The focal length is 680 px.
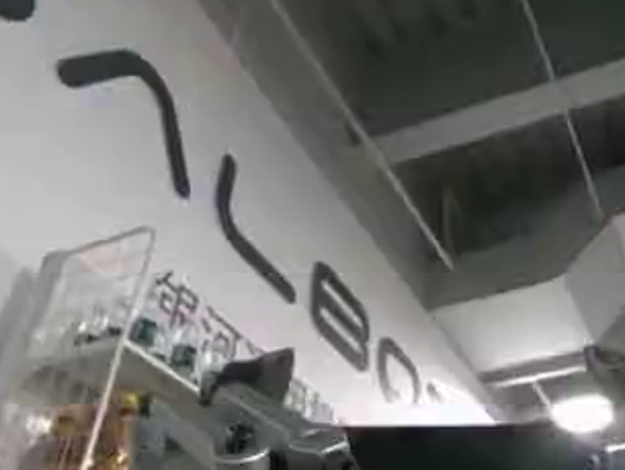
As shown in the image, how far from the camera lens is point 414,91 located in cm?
114.7

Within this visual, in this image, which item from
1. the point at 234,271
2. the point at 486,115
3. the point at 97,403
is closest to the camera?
the point at 97,403

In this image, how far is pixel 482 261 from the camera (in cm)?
132.0

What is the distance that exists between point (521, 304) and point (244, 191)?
682 millimetres

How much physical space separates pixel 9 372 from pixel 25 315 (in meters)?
0.044

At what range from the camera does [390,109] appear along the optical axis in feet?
3.812

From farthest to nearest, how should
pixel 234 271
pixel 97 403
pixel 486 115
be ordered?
1. pixel 486 115
2. pixel 234 271
3. pixel 97 403

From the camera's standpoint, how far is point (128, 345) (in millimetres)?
427

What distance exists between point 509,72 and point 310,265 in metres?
0.464

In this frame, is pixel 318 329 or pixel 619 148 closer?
pixel 318 329

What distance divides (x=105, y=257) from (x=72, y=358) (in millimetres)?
135

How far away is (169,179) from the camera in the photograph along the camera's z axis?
688mm

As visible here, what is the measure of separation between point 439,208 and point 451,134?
0.970 ft

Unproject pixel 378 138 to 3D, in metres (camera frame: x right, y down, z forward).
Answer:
(0.114, -0.165, 1.154)

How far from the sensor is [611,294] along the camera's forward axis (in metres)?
1.318

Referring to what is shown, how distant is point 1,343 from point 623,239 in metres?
1.115

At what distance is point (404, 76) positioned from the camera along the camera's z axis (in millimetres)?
1173

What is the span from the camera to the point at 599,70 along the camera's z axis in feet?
3.230

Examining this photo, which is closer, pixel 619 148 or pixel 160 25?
pixel 160 25

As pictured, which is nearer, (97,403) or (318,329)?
(97,403)

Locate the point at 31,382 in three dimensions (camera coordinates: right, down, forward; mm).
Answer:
(-170, 90, 448)

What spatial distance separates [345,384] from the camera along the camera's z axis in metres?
0.913

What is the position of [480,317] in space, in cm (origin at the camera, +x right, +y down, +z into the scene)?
(33.2, 16.1, 131.4)
